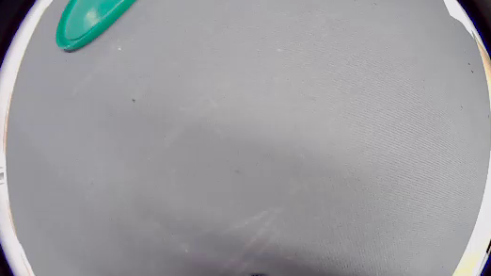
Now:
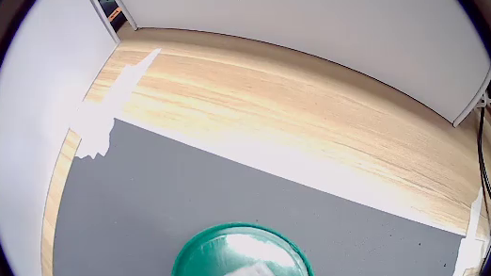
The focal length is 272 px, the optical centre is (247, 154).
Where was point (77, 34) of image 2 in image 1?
out of view
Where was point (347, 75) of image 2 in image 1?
out of view
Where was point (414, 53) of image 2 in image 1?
out of view
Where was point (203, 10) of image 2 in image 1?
out of view
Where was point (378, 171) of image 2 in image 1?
out of view
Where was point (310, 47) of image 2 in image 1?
out of view
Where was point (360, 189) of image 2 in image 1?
out of view
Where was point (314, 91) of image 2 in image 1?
out of view
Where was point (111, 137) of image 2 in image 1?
out of view
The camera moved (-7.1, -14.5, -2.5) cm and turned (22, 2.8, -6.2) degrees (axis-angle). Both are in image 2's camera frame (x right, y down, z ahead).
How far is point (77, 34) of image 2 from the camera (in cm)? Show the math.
Match in image 1: out of view, so can't triangulate
Depth ≈ 16.1 cm
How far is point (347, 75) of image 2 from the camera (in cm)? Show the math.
Match in image 1: out of view, so can't triangulate
Depth ≈ 17.9 cm
